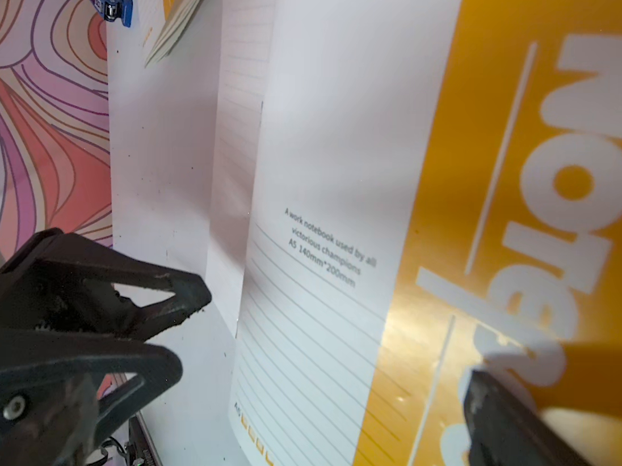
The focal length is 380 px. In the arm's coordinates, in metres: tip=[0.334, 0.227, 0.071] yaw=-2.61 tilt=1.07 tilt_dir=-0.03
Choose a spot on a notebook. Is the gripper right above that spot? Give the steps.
Notebook: at (549, 191)
Where the gripper would land: (418, 350)
Gap right in the image ≈ 0.040 m
Gap up in the image ≈ 0.048 m
Image right, in the arm's axes = (cos(yaw), sin(yaw)) = (cos(-2.61), sin(-2.61)) = (-0.862, -0.507)
Image up, in the arm's axes = (-sin(yaw), cos(yaw)) = (0.507, -0.862)
Move = gap right × image right + gap up × image up = 0.040 × (-0.862, -0.507) + 0.048 × (0.507, -0.862) = (-0.010, -0.062) m
New position = tip + move = (0.334, 0.227) + (-0.010, -0.062) = (0.324, 0.165) m
Length of the move = √((-0.010)² + (-0.062)²) = 0.063 m
Lined up (within 0.02 m)? 0.063 ≥ 0.02, so no
